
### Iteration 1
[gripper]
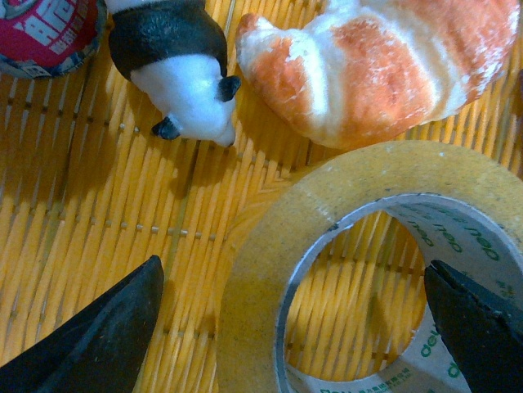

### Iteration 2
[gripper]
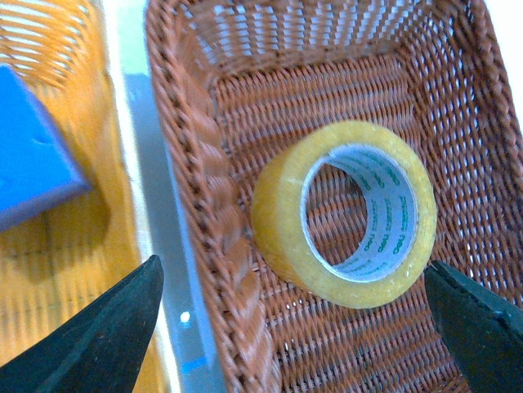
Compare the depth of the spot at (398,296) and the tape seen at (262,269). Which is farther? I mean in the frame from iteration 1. The spot at (398,296).
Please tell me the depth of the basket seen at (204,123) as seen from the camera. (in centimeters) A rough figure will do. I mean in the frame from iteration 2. About 20 centimetres.
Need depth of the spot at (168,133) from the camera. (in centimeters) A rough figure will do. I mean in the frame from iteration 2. About 16 centimetres.
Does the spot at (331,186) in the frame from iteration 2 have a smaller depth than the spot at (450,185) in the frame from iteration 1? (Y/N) N.
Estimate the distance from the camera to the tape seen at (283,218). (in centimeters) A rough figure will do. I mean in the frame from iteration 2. About 18 centimetres.
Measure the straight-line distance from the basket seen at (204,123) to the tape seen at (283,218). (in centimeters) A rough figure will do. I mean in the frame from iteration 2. About 7 centimetres.
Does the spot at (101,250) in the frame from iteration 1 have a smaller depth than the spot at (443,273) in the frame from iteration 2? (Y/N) N.
